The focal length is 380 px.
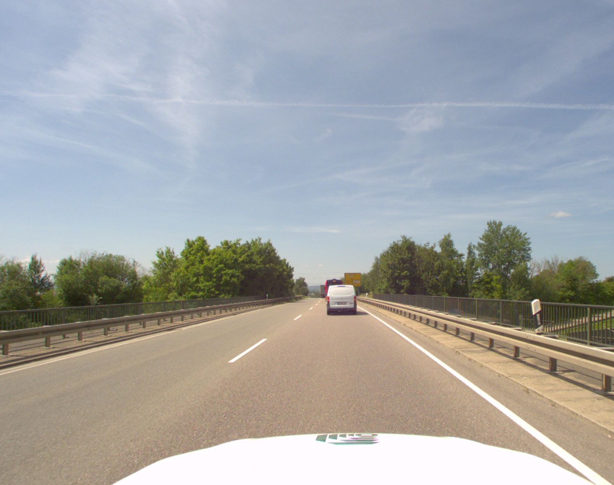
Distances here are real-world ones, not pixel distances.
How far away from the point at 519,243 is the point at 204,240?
50.3 metres

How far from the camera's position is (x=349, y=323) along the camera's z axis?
17020 millimetres

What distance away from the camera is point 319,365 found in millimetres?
7464

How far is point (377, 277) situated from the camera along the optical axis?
205 feet

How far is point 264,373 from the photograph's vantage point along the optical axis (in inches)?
274

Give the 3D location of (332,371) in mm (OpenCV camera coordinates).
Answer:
(486, 2363, 6840)

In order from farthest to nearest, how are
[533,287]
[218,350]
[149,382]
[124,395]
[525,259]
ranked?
[533,287]
[525,259]
[218,350]
[149,382]
[124,395]

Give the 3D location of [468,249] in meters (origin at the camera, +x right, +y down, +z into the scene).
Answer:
(25.57, 0.98, 58.23)

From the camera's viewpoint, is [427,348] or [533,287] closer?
[427,348]

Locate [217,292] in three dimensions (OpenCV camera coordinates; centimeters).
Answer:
(-911, 527, 4050)

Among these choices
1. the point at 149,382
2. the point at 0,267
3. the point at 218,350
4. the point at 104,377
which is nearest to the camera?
the point at 149,382

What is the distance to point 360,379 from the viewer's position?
6.09 metres

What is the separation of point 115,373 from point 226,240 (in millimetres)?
41054

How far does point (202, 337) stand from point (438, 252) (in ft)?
148

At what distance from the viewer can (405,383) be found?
18.8 ft

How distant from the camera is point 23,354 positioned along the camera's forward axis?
1025cm

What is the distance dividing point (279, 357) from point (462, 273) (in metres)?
56.8

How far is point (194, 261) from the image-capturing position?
44.5m

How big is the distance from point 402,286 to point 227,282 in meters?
23.1

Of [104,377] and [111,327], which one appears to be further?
[111,327]

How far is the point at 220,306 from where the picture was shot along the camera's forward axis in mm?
25677

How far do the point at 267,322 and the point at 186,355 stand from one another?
10.0m

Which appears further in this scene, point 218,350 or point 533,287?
point 533,287
